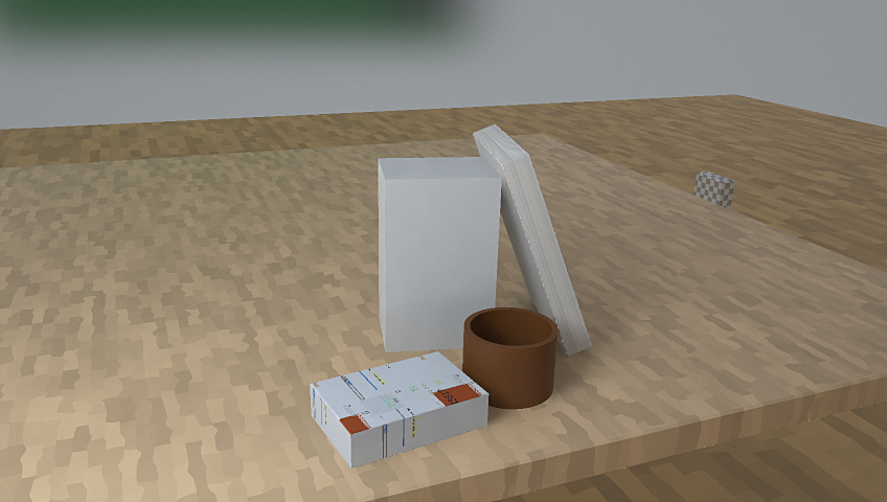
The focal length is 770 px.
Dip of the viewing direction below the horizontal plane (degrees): 20
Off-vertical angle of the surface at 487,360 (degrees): 0
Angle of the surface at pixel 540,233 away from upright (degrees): 0
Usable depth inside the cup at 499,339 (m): 0.049
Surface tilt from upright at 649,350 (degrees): 90
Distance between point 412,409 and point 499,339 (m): 0.139
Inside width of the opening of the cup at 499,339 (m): 0.067
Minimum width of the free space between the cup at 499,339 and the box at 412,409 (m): 0.011
